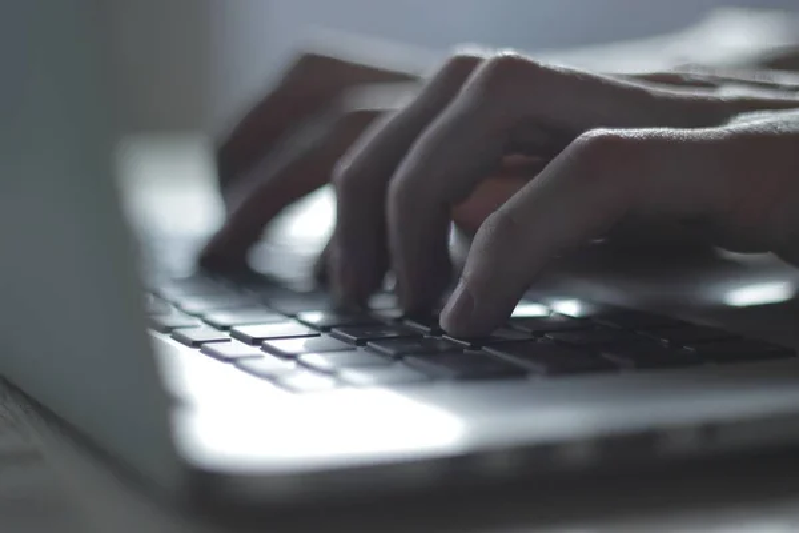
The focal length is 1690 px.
how far away is the keyboard key at [551, 359] from the laptop keyboard at [418, 343]
(Unit: centimetres)
Answer:
3.9 centimeters.
How far off is pixel [484, 332] from pixel [428, 236] (centimetres)?
Answer:
7.8 centimeters.
What depth does the camera see the laptop keyboard at [418, 343] at (centimetres)?
Answer:
42.3 centimeters.
